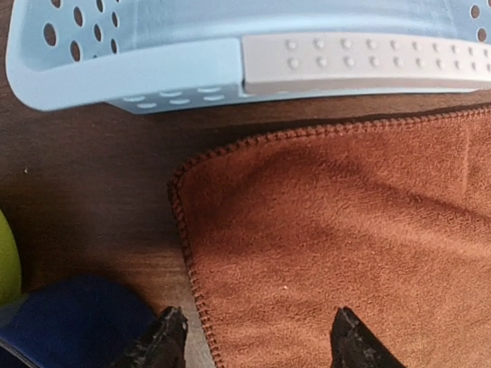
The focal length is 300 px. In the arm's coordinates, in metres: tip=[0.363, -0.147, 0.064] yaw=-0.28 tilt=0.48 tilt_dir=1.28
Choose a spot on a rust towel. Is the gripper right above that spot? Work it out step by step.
Rust towel: pixel (399, 220)
Where the gripper would land: (256, 277)
Gap right in the image: about 0.076 m
Gap up in the image: about 0.028 m
Image right, in the arm's axes = (cos(yaw), sin(yaw)) = (cos(-0.28), sin(-0.28)) = (0.961, -0.276)
Image up, in the arm's axes = (-sin(yaw), cos(yaw)) = (0.276, 0.961)
Move = gap right * image right + gap up * image up = 0.076 * (0.961, -0.276) + 0.028 * (0.276, 0.961) = (0.081, 0.006) m
Target = tip + move = (0.363, -0.147) + (0.081, 0.006) = (0.444, -0.141) m
Length of the move = sqrt(0.081^2 + 0.006^2) = 0.081 m
Lined up (within 0.02 m)? 0.081 >= 0.02, so no
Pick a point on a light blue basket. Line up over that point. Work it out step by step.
Light blue basket: pixel (144, 27)
Where the gripper would land: (256, 277)
Gap right in the image: about -0.061 m
Gap up in the image: about 0.131 m
Image right, in the arm's axes = (cos(yaw), sin(yaw)) = (cos(-0.28), sin(-0.28)) = (0.961, -0.276)
Image up, in the arm's axes = (-sin(yaw), cos(yaw)) = (0.276, 0.961)
Move = gap right * image right + gap up * image up = -0.061 * (0.961, -0.276) + 0.131 * (0.276, 0.961) = (-0.022, 0.143) m
Target = tip + move = (0.363, -0.147) + (-0.022, 0.143) = (0.341, -0.004) m
Length of the move = sqrt((-0.022)^2 + 0.143^2) = 0.145 m
Lined up already (within 0.02 m)? 0.145 >= 0.02, so no
